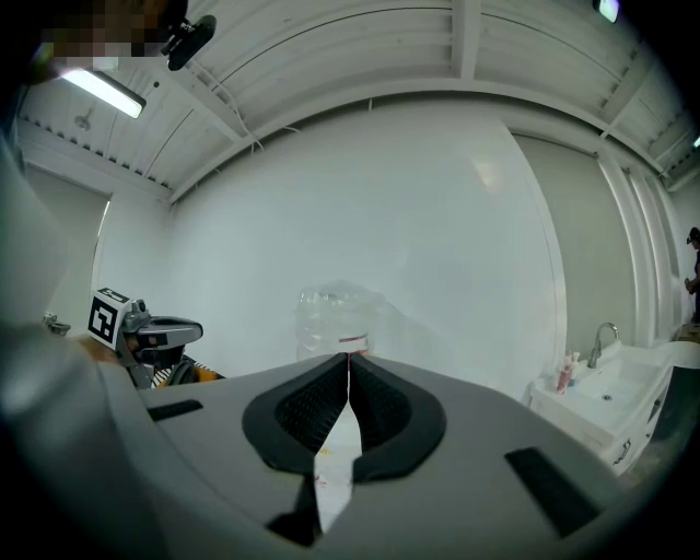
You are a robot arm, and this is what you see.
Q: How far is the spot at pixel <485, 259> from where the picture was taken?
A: Its depth is about 62.2 centimeters.
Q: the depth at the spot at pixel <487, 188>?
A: Maybe 64.5 centimeters.
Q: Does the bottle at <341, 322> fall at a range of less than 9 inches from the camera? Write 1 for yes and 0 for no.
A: 0
